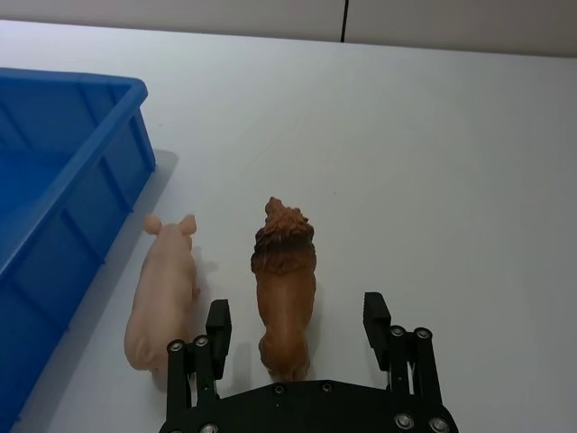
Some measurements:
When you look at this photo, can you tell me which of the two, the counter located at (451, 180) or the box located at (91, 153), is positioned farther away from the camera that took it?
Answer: The counter.
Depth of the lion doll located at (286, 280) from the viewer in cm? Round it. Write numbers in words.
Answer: Sixteen centimetres.
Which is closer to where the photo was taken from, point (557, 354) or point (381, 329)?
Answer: Point (381, 329).
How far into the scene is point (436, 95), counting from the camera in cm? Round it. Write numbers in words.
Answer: Thirty-eight centimetres.
